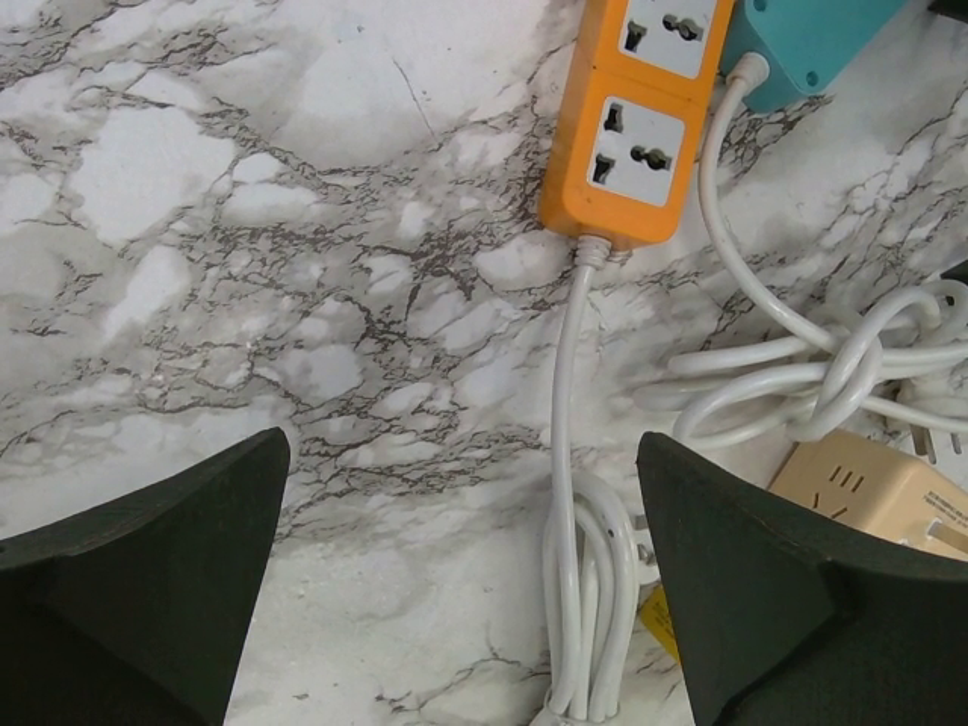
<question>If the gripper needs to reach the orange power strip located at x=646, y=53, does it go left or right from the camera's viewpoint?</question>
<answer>Right</answer>
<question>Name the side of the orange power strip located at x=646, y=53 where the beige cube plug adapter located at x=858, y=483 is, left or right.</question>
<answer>Right</answer>
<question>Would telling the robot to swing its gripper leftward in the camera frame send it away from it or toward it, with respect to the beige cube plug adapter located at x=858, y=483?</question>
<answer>Away from it</answer>
